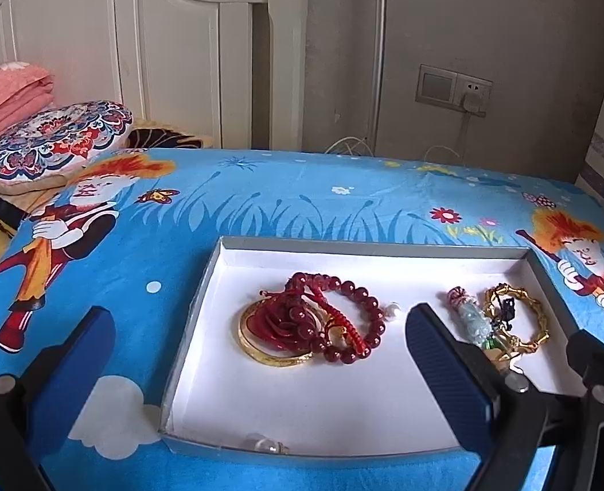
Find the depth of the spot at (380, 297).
Approx. 27.3 centimetres.
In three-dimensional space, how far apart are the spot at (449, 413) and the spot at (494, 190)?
Approx. 44.6 centimetres.
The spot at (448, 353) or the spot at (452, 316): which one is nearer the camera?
The spot at (448, 353).
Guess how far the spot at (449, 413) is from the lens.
Approx. 8.3 centimetres.
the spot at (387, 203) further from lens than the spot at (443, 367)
Yes.
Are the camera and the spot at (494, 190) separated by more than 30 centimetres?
Yes.
